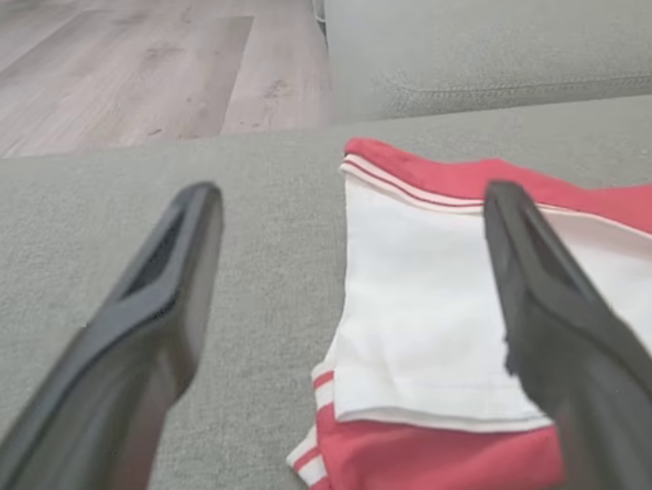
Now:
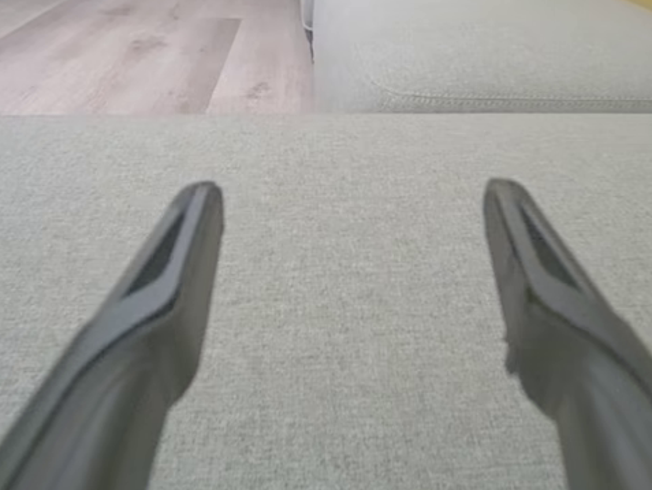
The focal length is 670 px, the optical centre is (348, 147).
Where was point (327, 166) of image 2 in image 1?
[341, 192]
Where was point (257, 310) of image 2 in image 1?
[271, 378]
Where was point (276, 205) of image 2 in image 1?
[288, 246]
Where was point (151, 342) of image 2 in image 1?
on the gripper
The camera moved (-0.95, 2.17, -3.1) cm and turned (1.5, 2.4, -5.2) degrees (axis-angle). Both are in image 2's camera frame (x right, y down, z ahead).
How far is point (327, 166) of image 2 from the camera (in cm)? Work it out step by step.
In image 1: (341, 192)
Lens distortion: small
Without the rotation = (341, 192) rotated by (-1.5, -2.4, 5.2) degrees = (308, 208)
Disparity in y = 208 - 166 = 42 px
Pixels from centre = 208 - 147 = 61 px
Depth = (focal length * move down - pixels from centre * move ahead) / disparity = (670 * 2.17 - 61 * (-3.1)) / 42 = (1453.9 - (-189.1)) / 42 = 1643 / 42 = 39.1 cm
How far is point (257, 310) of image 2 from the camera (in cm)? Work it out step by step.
In image 1: (271, 378)
Lens distortion: small
Without the rotation = (271, 378) rotated by (-1.5, -2.4, 5.2) degrees = (220, 390)
Disparity in y = 390 - 310 = 80 px
Pixels from centre = 390 - 147 = 243 px
Depth = (focal length * move down - pixels from centre * move ahead) / disparity = (670 * 2.17 - 243 * (-3.1)) / 80 = (1453.9 - (-753.3)) / 80 = 2207.2 / 80 = 27.6 cm
